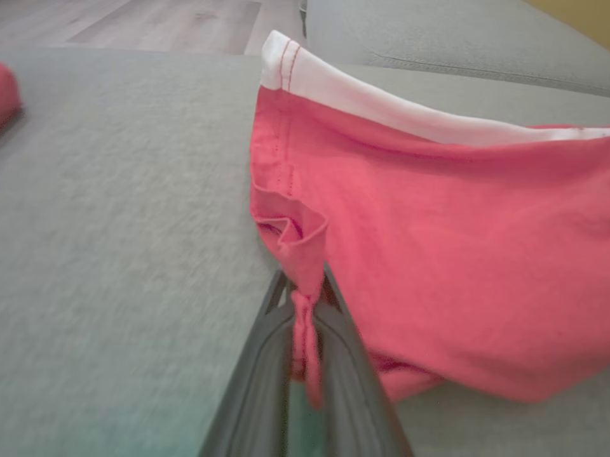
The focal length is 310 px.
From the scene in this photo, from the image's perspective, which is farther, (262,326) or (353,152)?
(353,152)

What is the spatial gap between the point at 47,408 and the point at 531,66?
638 millimetres

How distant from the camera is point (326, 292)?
3.63 inches

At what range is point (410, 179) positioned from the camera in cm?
15.2

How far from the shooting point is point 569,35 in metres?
0.565

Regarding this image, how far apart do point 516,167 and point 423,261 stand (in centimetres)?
8.4

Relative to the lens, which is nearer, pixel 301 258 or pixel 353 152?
pixel 301 258

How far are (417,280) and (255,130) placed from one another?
100mm

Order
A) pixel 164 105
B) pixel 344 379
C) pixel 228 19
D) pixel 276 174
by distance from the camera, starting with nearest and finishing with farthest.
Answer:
pixel 344 379 < pixel 276 174 < pixel 164 105 < pixel 228 19

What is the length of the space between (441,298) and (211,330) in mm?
80

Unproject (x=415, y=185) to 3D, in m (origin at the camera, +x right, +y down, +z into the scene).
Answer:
(0.053, -0.020, 0.150)

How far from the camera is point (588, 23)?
699 mm

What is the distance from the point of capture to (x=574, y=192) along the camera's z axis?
149 mm

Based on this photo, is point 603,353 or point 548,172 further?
point 548,172

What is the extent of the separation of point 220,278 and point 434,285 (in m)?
0.078

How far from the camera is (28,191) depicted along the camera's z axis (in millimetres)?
134

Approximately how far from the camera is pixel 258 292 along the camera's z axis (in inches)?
4.31

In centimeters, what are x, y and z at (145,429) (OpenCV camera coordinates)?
(-4.4, 5.5, 8.1)

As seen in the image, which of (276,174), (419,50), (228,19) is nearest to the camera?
(276,174)

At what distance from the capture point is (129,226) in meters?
0.125

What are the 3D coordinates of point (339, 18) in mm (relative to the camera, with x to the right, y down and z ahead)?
(66, -401, 600)

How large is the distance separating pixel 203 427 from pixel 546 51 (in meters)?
0.668

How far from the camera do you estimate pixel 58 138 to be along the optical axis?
0.162m
